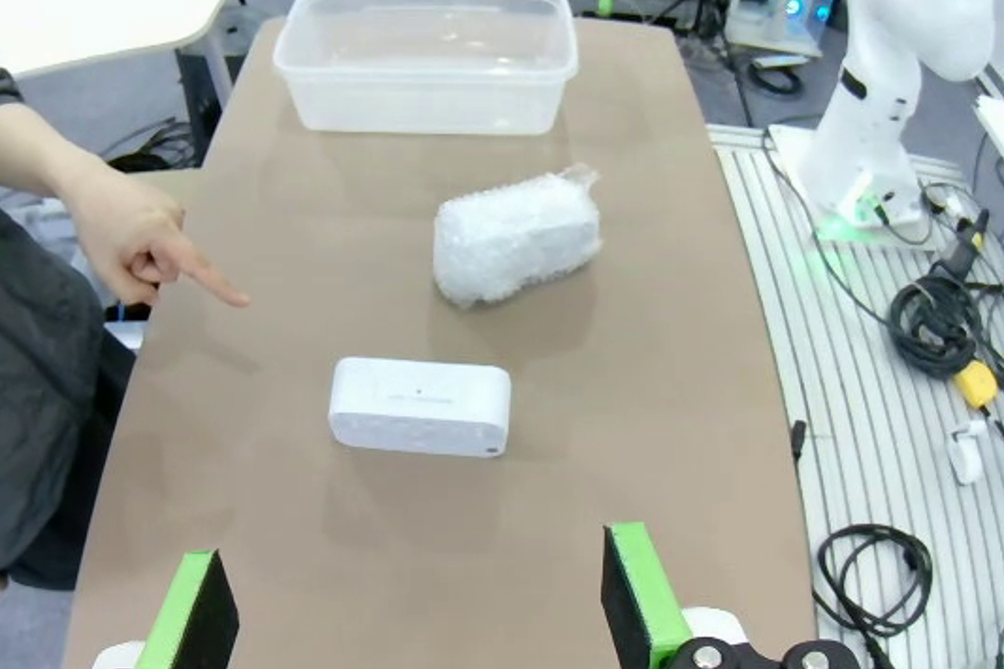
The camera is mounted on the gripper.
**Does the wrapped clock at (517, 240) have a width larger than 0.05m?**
yes

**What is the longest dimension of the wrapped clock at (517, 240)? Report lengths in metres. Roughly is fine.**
Maybe 0.15m.

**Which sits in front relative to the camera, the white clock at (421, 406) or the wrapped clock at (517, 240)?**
Going with the white clock.

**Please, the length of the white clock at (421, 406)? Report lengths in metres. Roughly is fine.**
Around 0.13m long.

